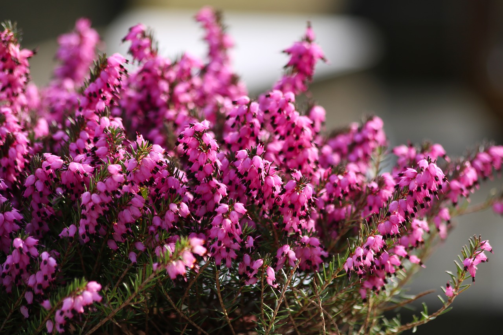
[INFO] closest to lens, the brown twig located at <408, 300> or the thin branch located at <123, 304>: The thin branch
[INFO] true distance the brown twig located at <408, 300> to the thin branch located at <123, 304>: 16.8 centimetres
